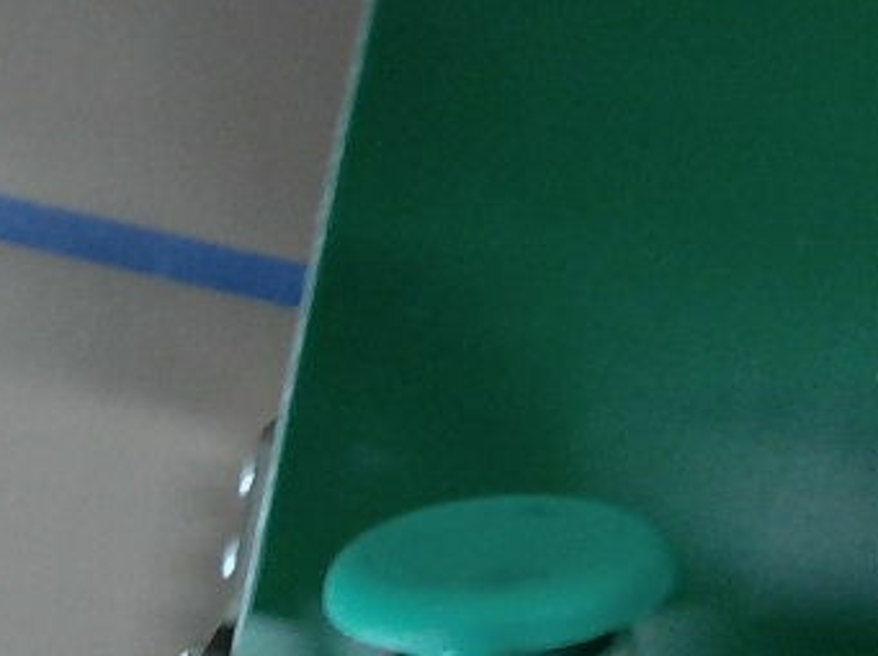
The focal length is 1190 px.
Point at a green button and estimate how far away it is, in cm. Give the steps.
Pixel: (482, 585)
Edges: (325, 587), (670, 587)
Span in the image = 670 − 325 = 345 px
Real span ≈ 4.5 cm
Depth = focal length × real span / span in the image = 1190 × 4.5 / 345 = 15.5 cm
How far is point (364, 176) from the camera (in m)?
0.19
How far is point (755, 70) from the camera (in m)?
0.19
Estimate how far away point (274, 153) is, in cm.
26.1
